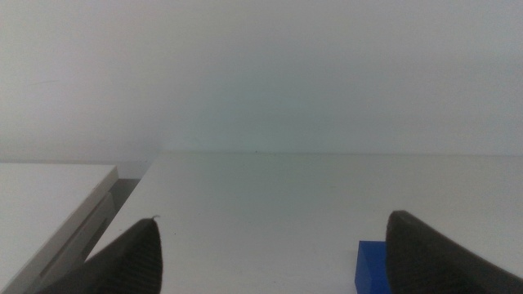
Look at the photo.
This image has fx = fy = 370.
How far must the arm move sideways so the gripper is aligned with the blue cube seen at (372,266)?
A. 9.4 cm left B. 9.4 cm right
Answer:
B
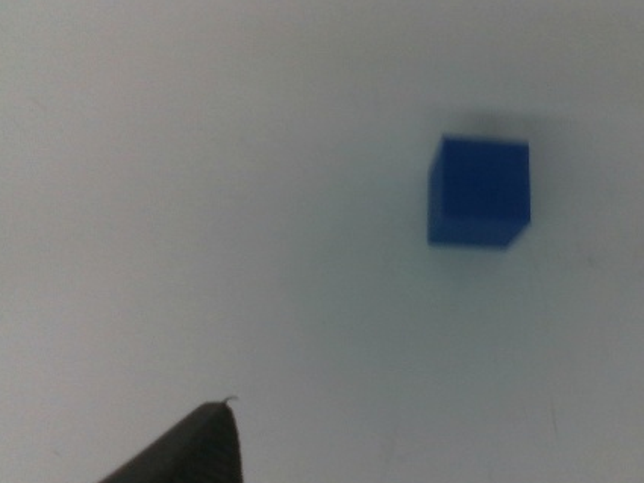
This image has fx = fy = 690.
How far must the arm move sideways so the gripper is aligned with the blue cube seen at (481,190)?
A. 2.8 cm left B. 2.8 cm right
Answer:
B
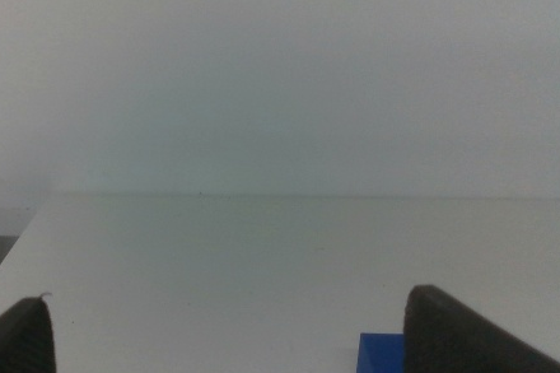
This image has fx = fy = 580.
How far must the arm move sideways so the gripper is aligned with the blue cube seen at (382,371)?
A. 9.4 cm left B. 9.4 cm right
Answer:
B
